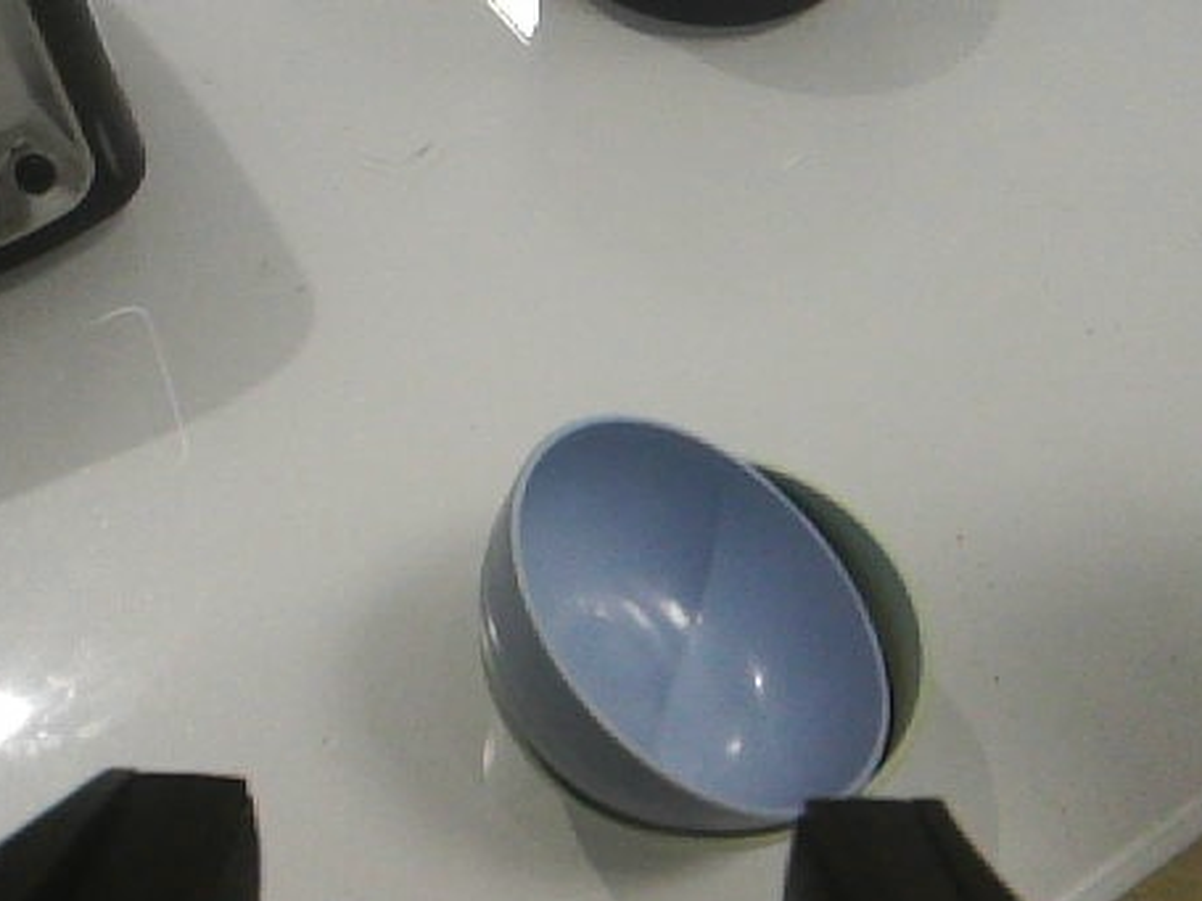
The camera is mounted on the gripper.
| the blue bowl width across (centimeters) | 13.2 |
